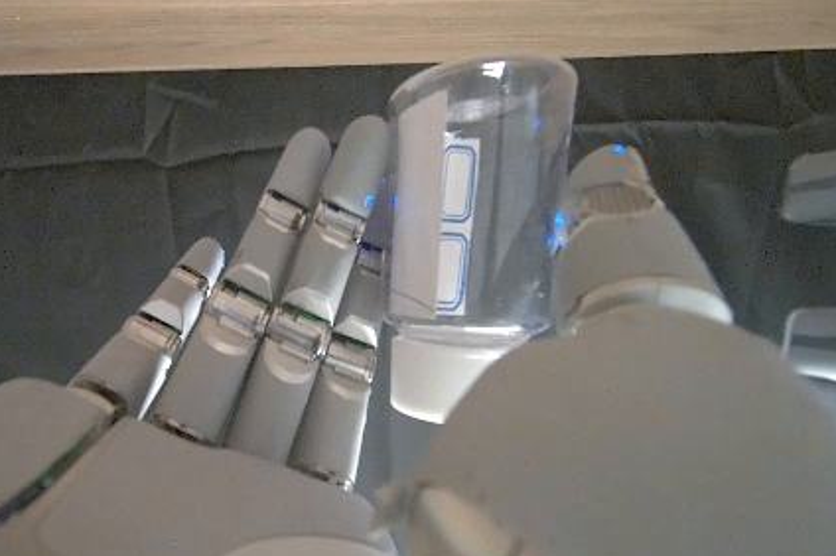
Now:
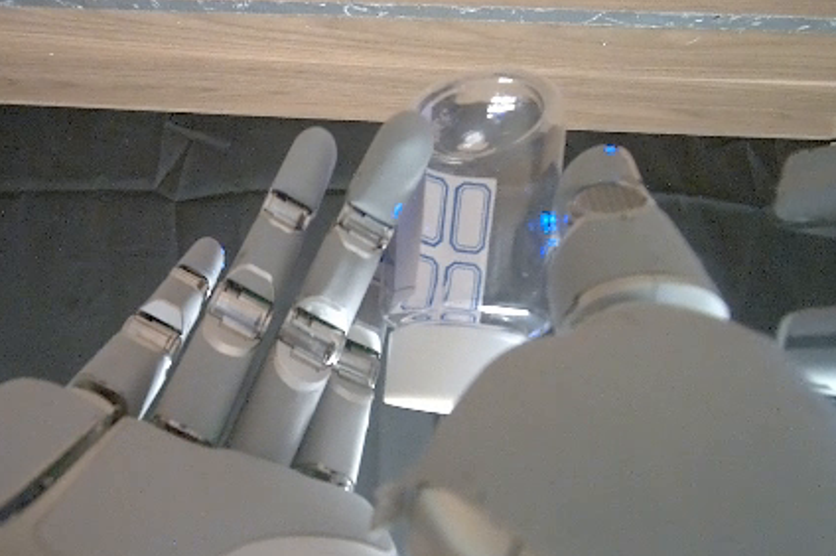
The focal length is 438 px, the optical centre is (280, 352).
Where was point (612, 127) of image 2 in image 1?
[627, 51]
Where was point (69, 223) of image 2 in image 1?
[58, 199]
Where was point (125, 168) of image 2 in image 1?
[110, 136]
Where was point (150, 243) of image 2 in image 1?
[143, 214]
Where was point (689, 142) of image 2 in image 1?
[710, 62]
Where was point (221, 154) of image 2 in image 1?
[210, 113]
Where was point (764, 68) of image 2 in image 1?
out of view
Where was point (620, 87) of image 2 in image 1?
[637, 7]
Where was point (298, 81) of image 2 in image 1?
[286, 27]
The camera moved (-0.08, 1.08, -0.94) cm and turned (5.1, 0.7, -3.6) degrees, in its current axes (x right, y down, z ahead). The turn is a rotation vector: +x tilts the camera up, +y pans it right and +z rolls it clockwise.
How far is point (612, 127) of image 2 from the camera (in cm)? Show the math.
Match in image 1: (627, 51)
Lens distortion: small, but non-square pixels can throw off triangulation
Estimated depth ≈ 56.1 cm
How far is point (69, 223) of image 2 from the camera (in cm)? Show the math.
Match in image 1: (58, 199)
Lens distortion: small, but non-square pixels can throw off triangulation
Estimated depth ≈ 63.7 cm
